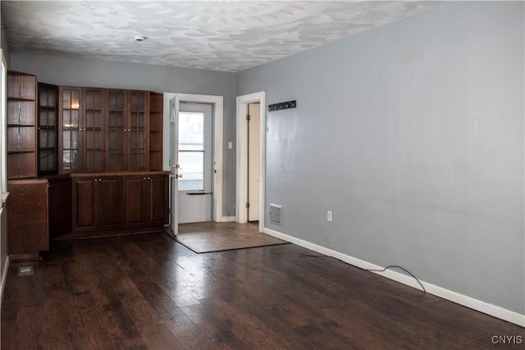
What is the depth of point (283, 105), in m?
5.809
